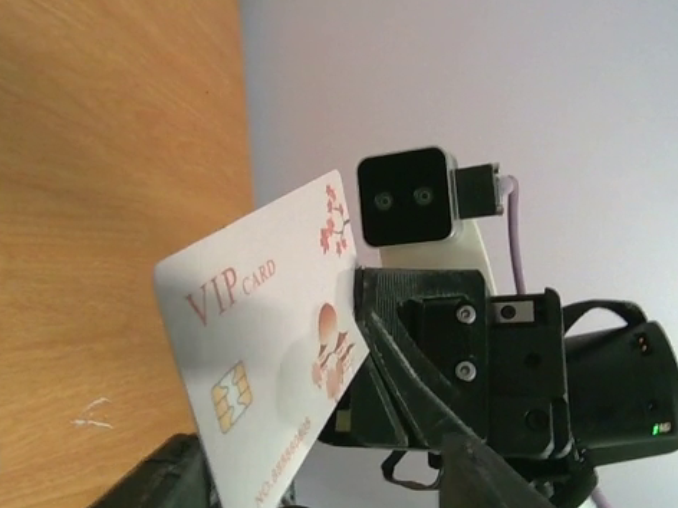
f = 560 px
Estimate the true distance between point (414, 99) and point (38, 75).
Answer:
525 millimetres
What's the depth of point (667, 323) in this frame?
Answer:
700 millimetres
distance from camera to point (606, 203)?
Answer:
731 millimetres
